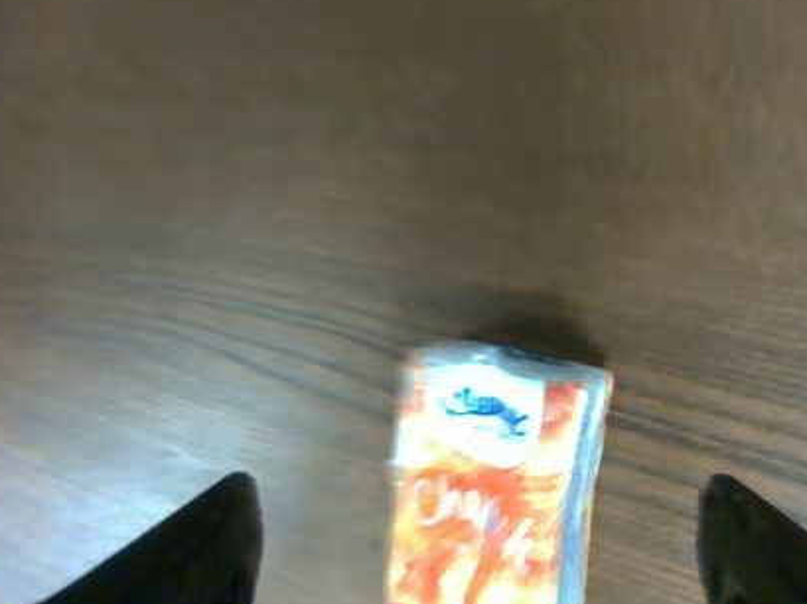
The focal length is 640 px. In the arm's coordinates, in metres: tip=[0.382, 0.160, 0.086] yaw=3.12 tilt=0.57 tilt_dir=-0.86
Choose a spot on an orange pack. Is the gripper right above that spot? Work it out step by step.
Orange pack: at (502, 407)
Where the gripper would land: (582, 413)
Gap right in the picture ≈ -0.020 m
Gap up in the picture ≈ 0.000 m
Picture right, in the arm's axes = (cos(yaw), sin(yaw)) = (cos(3.12), sin(3.12)) = (-1.000, 0.022)
Picture up, in the arm's axes = (-sin(yaw), cos(yaw)) = (-0.022, -1.000)
Move = gap right × picture right + gap up × picture up = -0.020 × (-1.000, 0.022) + 0.000 × (-0.022, -1.000) = (0.020, 0.000) m
Goal = tip + move = (0.382, 0.160) + (0.020, 0.000) = (0.402, 0.160) m
Length of the move = √(0.020² + 0.000²) = 0.02000 m
Lined up (within 0.02 m)? 0.02000 ≥ 0.02, so no
